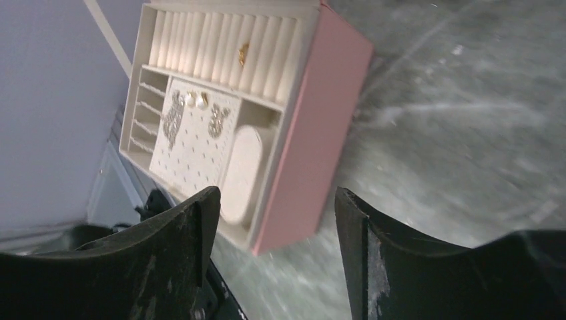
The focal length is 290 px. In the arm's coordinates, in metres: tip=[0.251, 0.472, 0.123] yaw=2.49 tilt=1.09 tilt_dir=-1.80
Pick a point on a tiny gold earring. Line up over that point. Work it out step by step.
Tiny gold earring: at (242, 53)
Going straight down, the gripper lands at: (366, 188)
Error right in the picture ~ -0.068 m
Error up in the picture ~ 0.107 m
Picture right, in the arm's axes = (cos(yaw), sin(yaw)) = (cos(2.49), sin(2.49)) = (-0.795, 0.606)
Picture up, in the arm's axes = (-sin(yaw), cos(yaw)) = (-0.606, -0.795)
Move = error right * picture right + error up * picture up = -0.068 * (-0.795, 0.606) + 0.107 * (-0.606, -0.795) = (-0.011, -0.126) m
Target = tip + move = (0.251, 0.472) + (-0.011, -0.126) = (0.240, 0.346) m
Distance to move = sqrt((-0.011)**2 + (-0.126)**2) = 0.126 m
Already lined up (within 0.02 m)? 0.126 >= 0.02, so no
